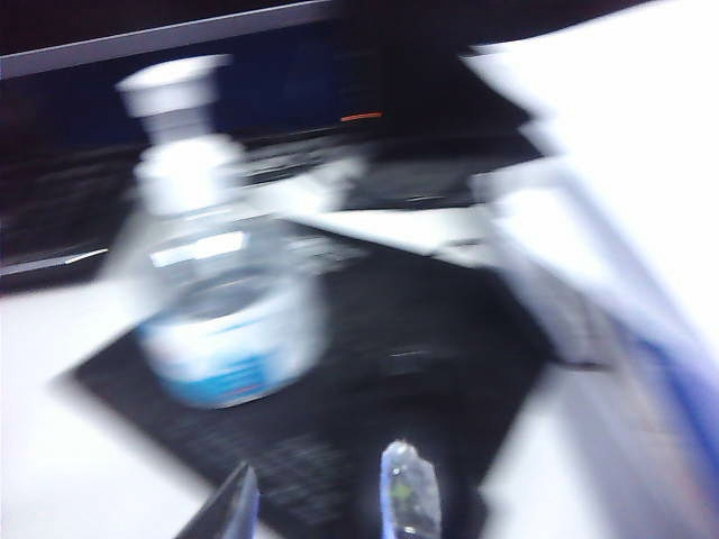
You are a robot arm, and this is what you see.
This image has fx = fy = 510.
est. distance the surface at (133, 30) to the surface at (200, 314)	28.1 cm
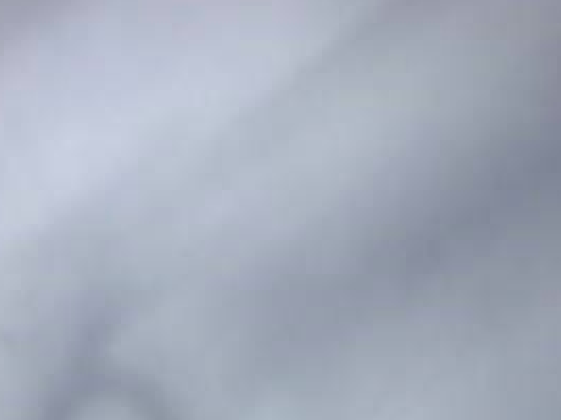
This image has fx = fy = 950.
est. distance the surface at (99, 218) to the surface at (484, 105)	7.8 cm
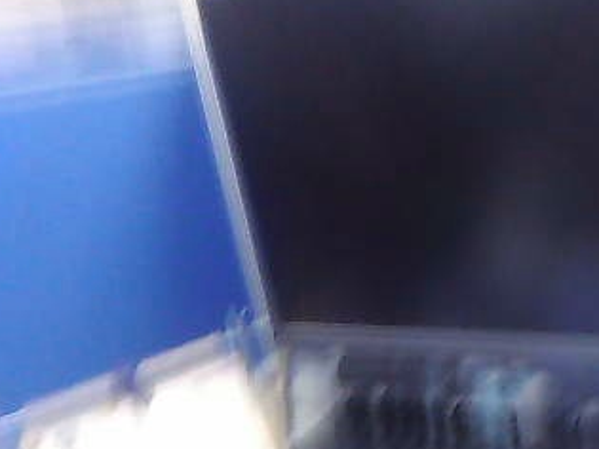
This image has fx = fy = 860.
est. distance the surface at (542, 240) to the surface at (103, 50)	51.7 cm
